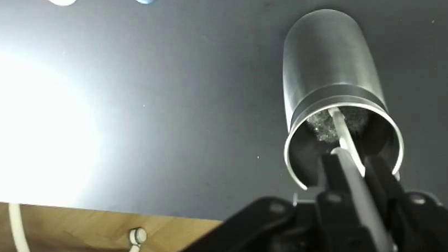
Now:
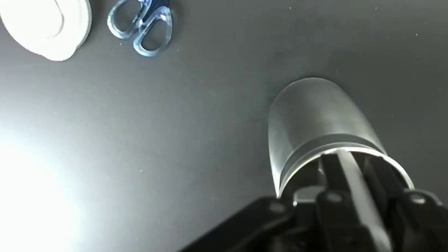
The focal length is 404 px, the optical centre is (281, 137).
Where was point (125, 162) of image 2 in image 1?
[130, 97]
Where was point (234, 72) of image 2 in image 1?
[225, 19]
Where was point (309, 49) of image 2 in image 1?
out of view
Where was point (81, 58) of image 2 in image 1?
[83, 2]
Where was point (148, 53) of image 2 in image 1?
[145, 0]
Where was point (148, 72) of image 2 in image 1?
[146, 17]
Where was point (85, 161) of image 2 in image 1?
[94, 95]
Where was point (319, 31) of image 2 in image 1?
out of view
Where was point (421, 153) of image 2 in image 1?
[398, 99]
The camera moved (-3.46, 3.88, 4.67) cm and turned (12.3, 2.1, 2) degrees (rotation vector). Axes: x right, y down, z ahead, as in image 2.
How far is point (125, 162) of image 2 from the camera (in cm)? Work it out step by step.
In image 1: (130, 97)
Lens distortion: small
Without the rotation = (130, 97) rotated by (-12.3, -2.1, -2) degrees = (113, 190)
Disparity in y = 190 - 162 = 28 px
Pixels from centre = 190 - 137 = 53 px
Depth = (focal length * move down - pixels from centre * move ahead) / disparity = (404 * 3.88 - 53 * 4.67) / 28 = (1567.52 - 247.51) / 28 = 1320.01 / 28 = 47.1 cm
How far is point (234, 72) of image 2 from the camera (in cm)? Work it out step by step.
In image 1: (225, 19)
Lens distortion: small
Without the rotation = (225, 19) rotated by (-12.3, -2.1, -2) degrees = (210, 111)
Disparity in y = 111 - 72 = 39 px
Pixels from centre = 111 - 137 = -26 px
Depth = (focal length * move down - pixels from centre * move ahead) / disparity = (404 * 3.88 - (-26) * 4.67) / 39 = (1567.52 - (-121.42)) / 39 = 1688.94 / 39 = 43.3 cm
